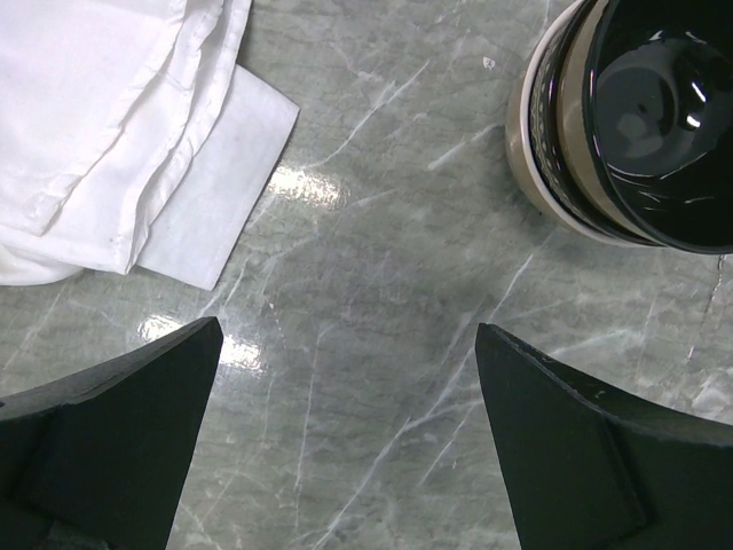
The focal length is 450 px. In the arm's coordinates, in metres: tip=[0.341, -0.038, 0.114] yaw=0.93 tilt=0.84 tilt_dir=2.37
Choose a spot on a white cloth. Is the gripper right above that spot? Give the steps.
White cloth: at (195, 234)
Spot straight below the gripper: (331, 299)
Offset right in the picture ~ -0.070 m
Offset up in the picture ~ 0.035 m
Picture right, in the arm's axes = (cos(yaw), sin(yaw)) = (cos(0.93), sin(0.93)) = (0.598, 0.802)
Picture up, in the arm's axes = (-sin(yaw), cos(yaw)) = (-0.802, 0.598)
Move = offset right * picture right + offset up * picture up = -0.070 * (0.598, 0.802) + 0.035 * (-0.802, 0.598) = (-0.070, -0.035) m
New position = tip + move = (0.341, -0.038) + (-0.070, -0.035) = (0.271, -0.073) m
Distance to move = sqrt((-0.070)**2 + (-0.035)**2) = 0.078 m
Lined up (within 0.02 m)? 0.078 >= 0.02, so no
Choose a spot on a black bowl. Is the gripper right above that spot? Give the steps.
Black bowl: at (657, 86)
Spot straight below the gripper: (331, 299)
Offset right in the picture ~ 0.133 m
Offset up in the picture ~ 0.097 m
Picture right, in the arm's axes = (cos(yaw), sin(yaw)) = (cos(0.93), sin(0.93)) = (0.598, 0.802)
Picture up, in the arm's axes = (-sin(yaw), cos(yaw)) = (-0.802, 0.598)
Move = offset right * picture right + offset up * picture up = 0.133 * (0.598, 0.802) + 0.097 * (-0.802, 0.598) = (0.002, 0.165) m
New position = tip + move = (0.341, -0.038) + (0.002, 0.165) = (0.343, 0.127) m
Distance to move = sqrt(0.002**2 + 0.165**2) = 0.165 m
Lined up (within 0.02 m)? 0.165 >= 0.02, so no
